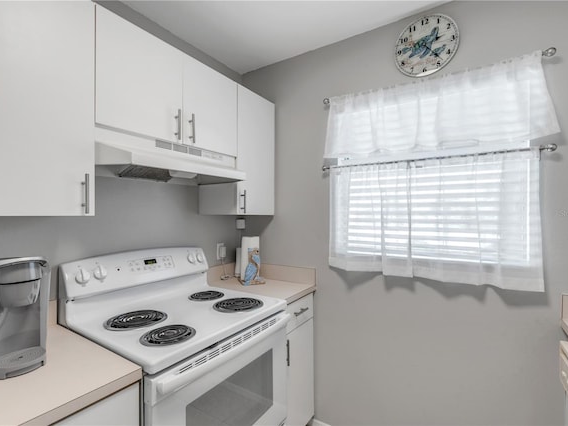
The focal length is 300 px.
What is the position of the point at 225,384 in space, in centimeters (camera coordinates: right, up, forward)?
(-25, -71, 123)

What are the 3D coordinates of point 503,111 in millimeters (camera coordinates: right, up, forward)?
(1072, 497, 1482)

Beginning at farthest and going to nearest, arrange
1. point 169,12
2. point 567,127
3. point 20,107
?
point 169,12 → point 567,127 → point 20,107

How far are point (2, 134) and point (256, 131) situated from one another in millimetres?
1351

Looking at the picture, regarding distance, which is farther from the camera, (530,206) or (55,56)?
(530,206)

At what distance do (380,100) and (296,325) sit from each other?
4.79 ft

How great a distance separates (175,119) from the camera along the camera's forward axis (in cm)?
145

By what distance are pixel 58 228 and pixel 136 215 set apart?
381 millimetres

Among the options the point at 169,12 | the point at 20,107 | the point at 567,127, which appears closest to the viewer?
the point at 20,107

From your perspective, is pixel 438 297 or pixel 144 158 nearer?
pixel 144 158

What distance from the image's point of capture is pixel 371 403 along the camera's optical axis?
1.85m

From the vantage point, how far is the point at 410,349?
1.74m

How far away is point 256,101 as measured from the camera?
2.03 meters

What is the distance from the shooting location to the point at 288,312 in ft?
5.81

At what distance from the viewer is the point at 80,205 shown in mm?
1101

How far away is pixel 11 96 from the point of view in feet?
3.03

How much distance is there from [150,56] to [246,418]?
1.73m

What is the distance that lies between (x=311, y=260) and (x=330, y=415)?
1.03m

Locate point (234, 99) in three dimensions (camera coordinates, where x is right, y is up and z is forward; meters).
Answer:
(-0.31, 0.71, 1.83)

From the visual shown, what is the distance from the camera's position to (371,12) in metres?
1.70

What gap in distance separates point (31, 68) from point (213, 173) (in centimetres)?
76

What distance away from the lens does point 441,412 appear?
64.9 inches
